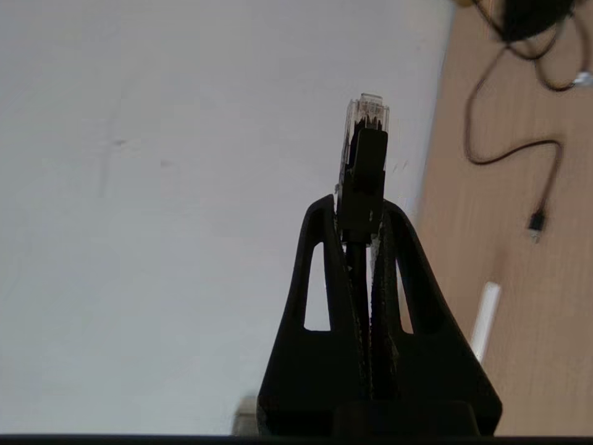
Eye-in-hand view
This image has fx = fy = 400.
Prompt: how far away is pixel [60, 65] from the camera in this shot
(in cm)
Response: Roughly 42.5 cm from the viewpoint.

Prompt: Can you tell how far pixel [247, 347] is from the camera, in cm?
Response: Somewhere near 47.0 cm.

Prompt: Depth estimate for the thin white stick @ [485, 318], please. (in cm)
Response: Looks like 38.4 cm.

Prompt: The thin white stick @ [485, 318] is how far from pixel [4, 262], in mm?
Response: Roughly 469 mm.

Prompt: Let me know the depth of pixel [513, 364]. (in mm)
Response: The depth is 365 mm.

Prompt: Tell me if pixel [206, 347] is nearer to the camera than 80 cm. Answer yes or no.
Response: yes

